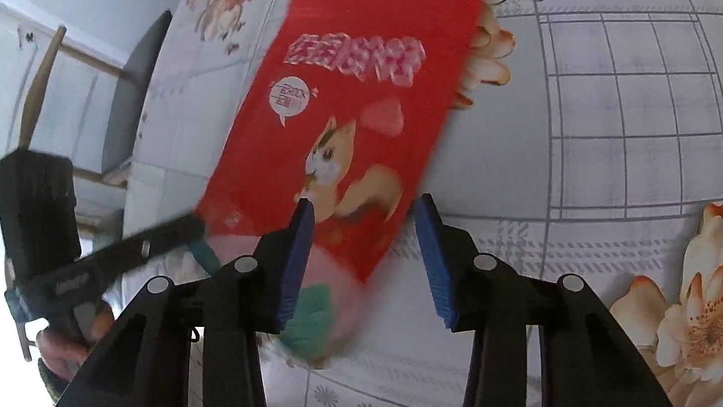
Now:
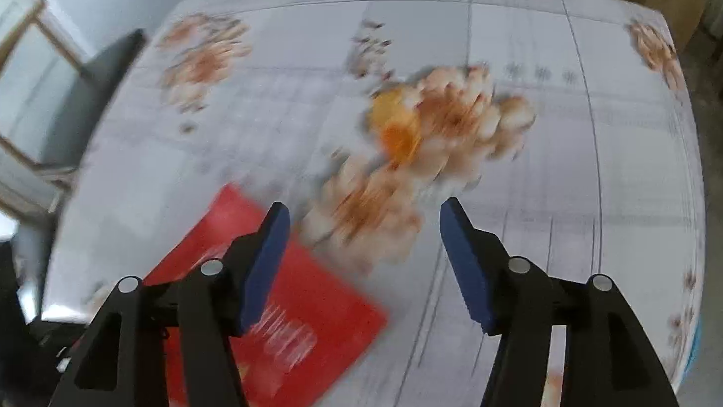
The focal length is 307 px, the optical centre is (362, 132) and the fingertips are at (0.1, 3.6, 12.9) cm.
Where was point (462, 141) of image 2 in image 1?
out of view
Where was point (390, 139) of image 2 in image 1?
out of view
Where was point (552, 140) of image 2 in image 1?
out of view
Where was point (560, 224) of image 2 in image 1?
[658, 15]
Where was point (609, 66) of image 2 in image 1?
out of view
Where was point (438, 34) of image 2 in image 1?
out of view
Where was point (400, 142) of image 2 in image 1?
out of view
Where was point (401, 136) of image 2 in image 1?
out of view
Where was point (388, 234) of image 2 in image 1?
[480, 52]
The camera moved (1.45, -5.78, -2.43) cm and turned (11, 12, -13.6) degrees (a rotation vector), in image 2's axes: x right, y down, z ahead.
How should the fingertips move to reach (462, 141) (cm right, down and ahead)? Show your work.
Same point in image 1: out of view, so can't triangulate
Depth by eye ≈ 19.5 cm
Right of the camera ≈ 6.6 cm
Down from the camera ≈ 0.6 cm
From the fingertips = (right, down, depth) − fingertips = (6.6, 0.6, 19.5) − (0.1, 3.6, 12.9) = (6.5, -3.0, 6.6) cm
Would the fingertips close on that exact spot? no
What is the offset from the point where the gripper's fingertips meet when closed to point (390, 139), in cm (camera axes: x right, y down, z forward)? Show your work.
Same point in image 1: out of view, so can't triangulate
Depth by eye ≈ 19.4 cm
Right of the camera = (x − centre x) × depth / focal length = (390 − 362) × 19.4 / 307 = 1.8 cm
Down from the camera = (y − centre y) × depth / focal length = (139 − 132) × 19.4 / 307 = 0.4 cm
From the fingertips = (right, down, depth) − fingertips = (1.8, 0.4, 19.4) − (0.1, 3.6, 12.9) = (1.7, -3.2, 6.5) cm
Would the fingertips close on that exact spot? no
